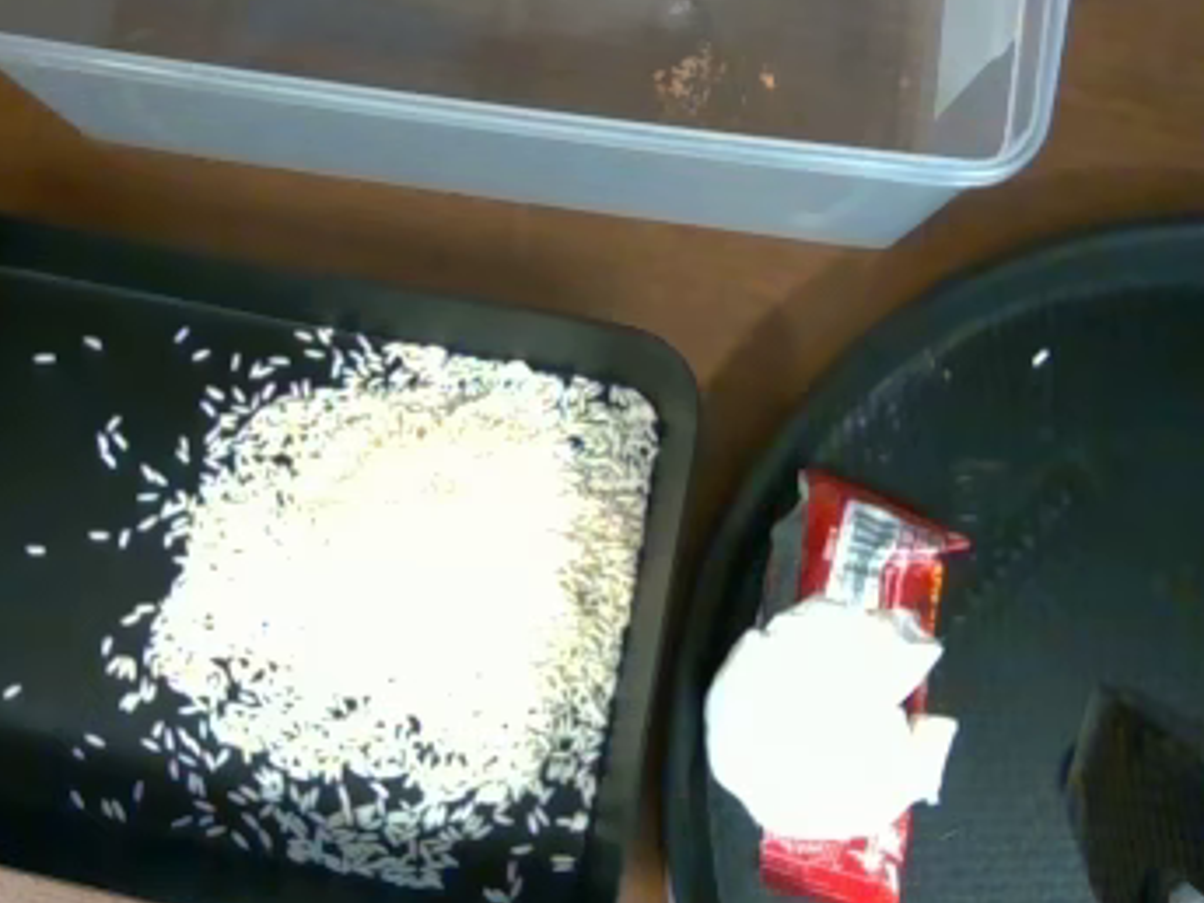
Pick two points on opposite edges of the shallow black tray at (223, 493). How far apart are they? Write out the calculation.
Real span ≈ 19.5 cm
Endpoints: (142, 898), (268, 270)
Apparent span = √((268 - 142)² + (898 - 270)²) = 641 px
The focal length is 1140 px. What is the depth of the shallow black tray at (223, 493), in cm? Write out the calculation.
Distance = focal length × real span / apparent span = 1140 × 19.5 / 641 = 34.7 cm
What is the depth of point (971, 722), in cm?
35.3
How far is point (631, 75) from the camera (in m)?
0.41
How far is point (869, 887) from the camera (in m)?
0.33
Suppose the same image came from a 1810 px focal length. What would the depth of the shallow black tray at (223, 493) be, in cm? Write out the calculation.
Distance = focal length × real span / apparent span = 1810 × 19.5 / 641 = 55.1 cm
